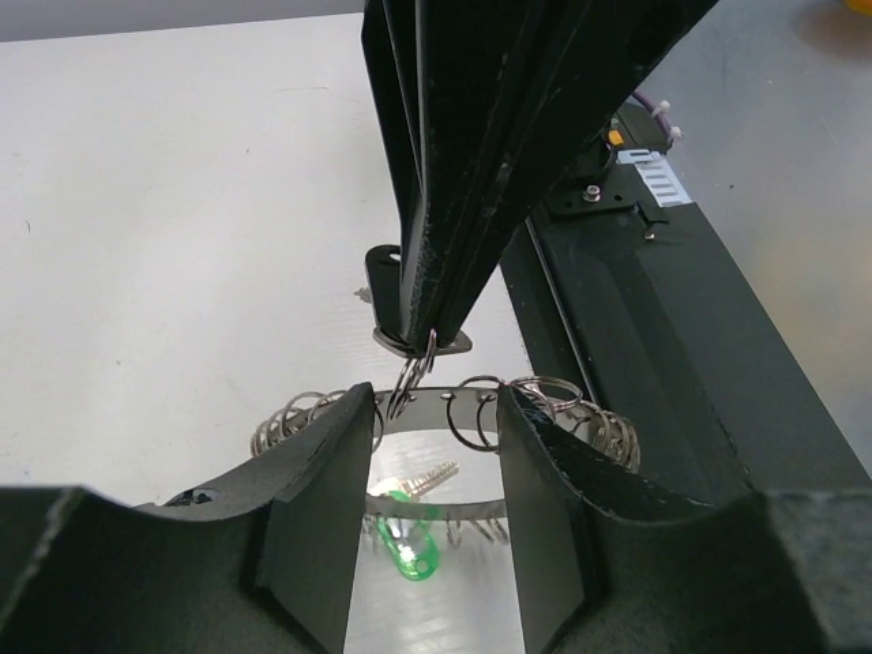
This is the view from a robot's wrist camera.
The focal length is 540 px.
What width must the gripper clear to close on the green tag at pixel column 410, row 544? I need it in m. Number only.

0.023

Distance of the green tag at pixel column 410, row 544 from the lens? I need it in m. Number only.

0.280

